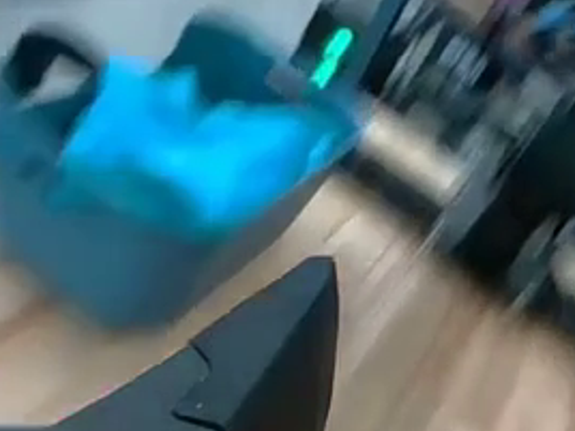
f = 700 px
From this vantage point, how far off is point x=258, y=391?
[A] 3 inches
[B] 1 inch
[A] 3 inches
the depth at point x=254, y=286?
[A] 16 inches
[B] 32 inches
[C] 22 inches
[C] 22 inches
Which is nearer in depth, point x=335, y=194 or point x=16, y=389?
[A] point x=335, y=194
[B] point x=16, y=389
[B] point x=16, y=389
Could you estimate how far point x=198, y=140 is from the camera?
[A] 13 inches
[B] 21 inches
[C] 7 inches
[D] 36 inches
[B] 21 inches
depth of point x=76, y=168
[A] 16 inches
[B] 9 inches
[A] 16 inches
Find the distance between point x=254, y=286 and point x=198, y=140.
[A] 5 inches
[B] 8 inches
[A] 5 inches
Tell me the distance between point x=258, y=391 and point x=335, y=194.
[A] 26 inches
[B] 17 inches
[C] 11 inches
[D] 7 inches
[A] 26 inches
Is the gap between the camera and point x=110, y=292 smaller than 44 inches?
[A] Yes
[B] No
[A] Yes
